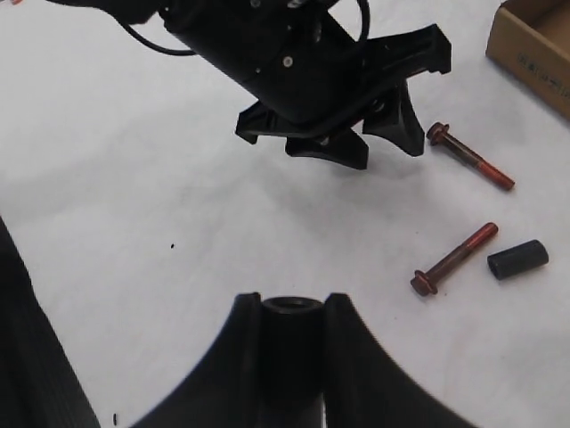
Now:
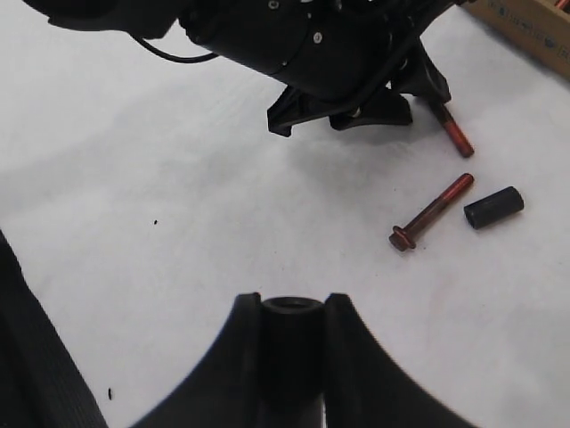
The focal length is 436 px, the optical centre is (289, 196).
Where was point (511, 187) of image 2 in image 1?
[536, 241]
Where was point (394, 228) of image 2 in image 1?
[416, 272]
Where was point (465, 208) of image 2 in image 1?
[489, 257]
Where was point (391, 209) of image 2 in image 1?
[413, 251]
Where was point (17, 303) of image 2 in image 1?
[25, 318]
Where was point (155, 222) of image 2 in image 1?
[172, 246]
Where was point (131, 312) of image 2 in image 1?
[142, 336]
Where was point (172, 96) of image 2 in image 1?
[197, 121]
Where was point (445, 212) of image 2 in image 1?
[468, 260]
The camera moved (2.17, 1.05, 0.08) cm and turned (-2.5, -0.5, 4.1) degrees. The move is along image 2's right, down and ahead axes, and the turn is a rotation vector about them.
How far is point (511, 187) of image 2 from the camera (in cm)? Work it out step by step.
Match in image 1: (536, 241)
Lens distortion: small
Corrected for the turn = (536, 241) rotated by (2.5, 0.5, -4.1) degrees = (542, 204)
Shift in x = 542 − 511 = 31 px
Pixels from centre = 542 − 289 = 253 px
Depth = (focal length × move right − pixels from centre × move ahead) / shift = (436 × 2.17 − 253 × 0.08) / 31 = (946.12 − 20.24) / 31 = 925.88 / 31 = 29.9 cm
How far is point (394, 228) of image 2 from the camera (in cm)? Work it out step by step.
Match in image 1: (416, 272)
Lens distortion: small
Corrected for the turn = (416, 272) rotated by (2.5, 0.5, -4.1) degrees = (424, 243)
Shift in x = 424 − 394 = 30 px
Pixels from centre = 424 − 289 = 135 px
Depth = (focal length × move right − pixels from centre × move ahead) / shift = (436 × 2.17 − 135 × 0.08) / 30 = (946.12 − 10.8) / 30 = 935.32 / 30 = 31.2 cm
